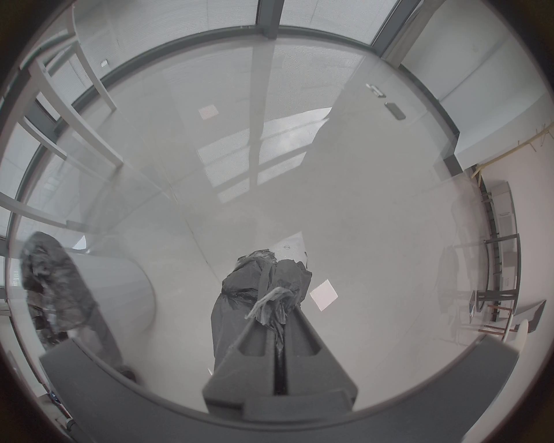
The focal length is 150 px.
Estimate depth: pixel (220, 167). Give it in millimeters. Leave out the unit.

347

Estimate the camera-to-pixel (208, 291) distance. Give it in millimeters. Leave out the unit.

290

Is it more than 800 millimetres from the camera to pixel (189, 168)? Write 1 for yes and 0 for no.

0

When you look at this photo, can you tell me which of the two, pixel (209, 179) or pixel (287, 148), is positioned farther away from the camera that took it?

pixel (287, 148)

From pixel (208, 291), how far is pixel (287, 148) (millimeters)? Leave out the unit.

409

